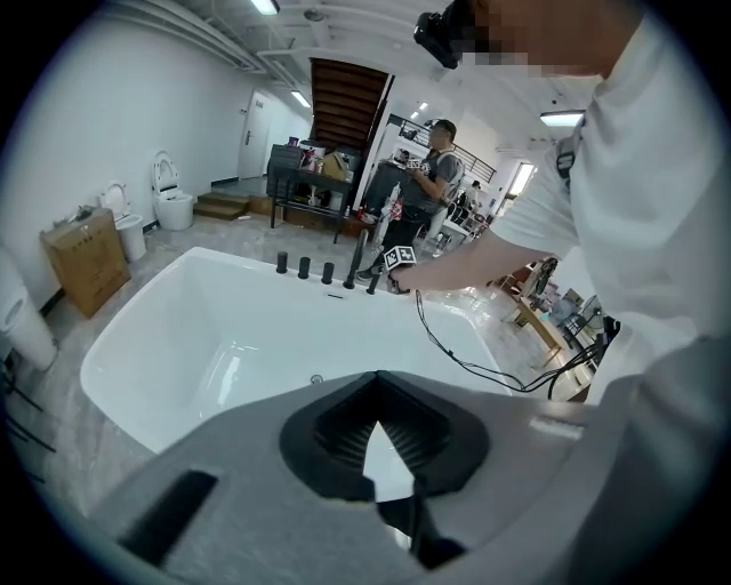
Q: What depth does the camera see the point at (378, 203) at? (in cm) A rough figure will do. Just the number.
A: 275
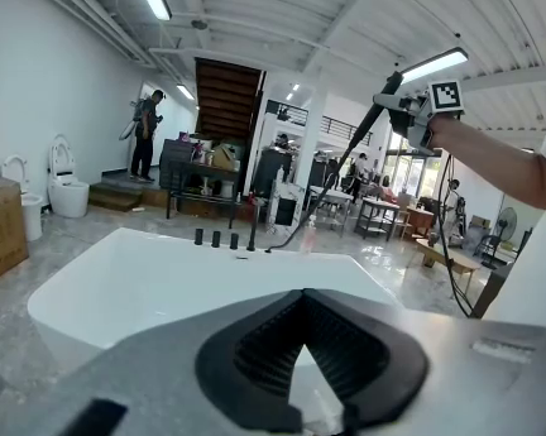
Q: What depth does the camera see the point at (211, 70) at? (in cm) A rough figure will do. Just the number.
A: 305
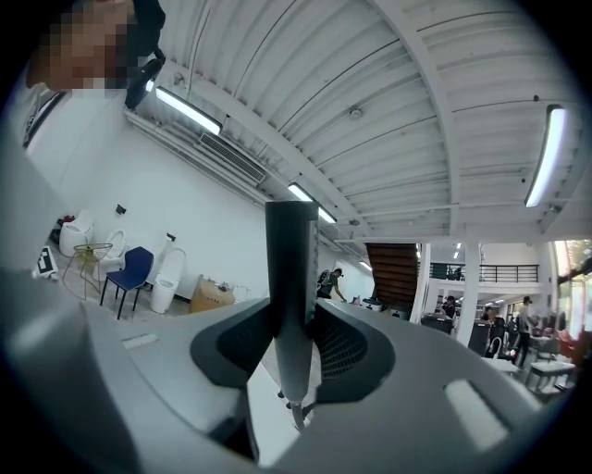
Q: What depth does the camera see the point at (328, 268) at? (in cm) A rough figure will do. Just the number.
A: 459
